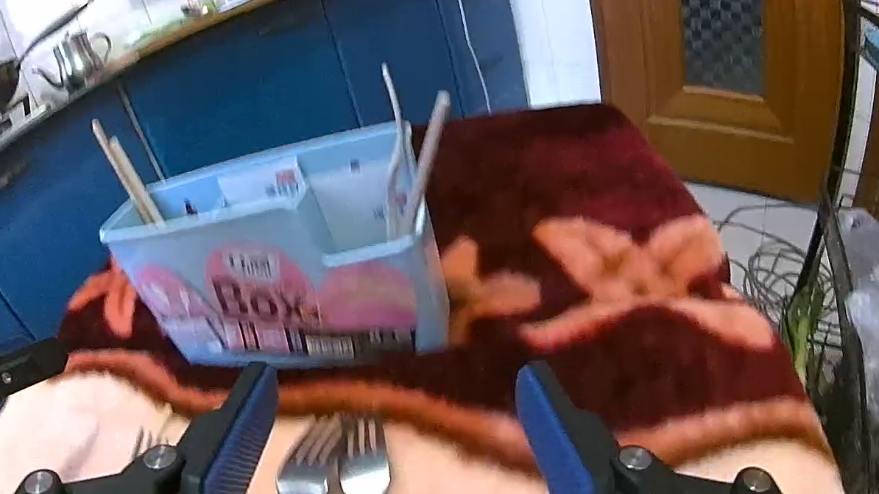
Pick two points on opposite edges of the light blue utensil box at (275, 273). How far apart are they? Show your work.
Actual size: about 12.7 cm
Opposite edges: (248, 156), (297, 365)
Size in pixels = sqrt((297 - 248)^2 + (365 - 156)^2) = 215 px
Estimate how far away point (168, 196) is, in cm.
27.8
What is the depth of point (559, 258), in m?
0.272
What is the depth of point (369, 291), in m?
0.221
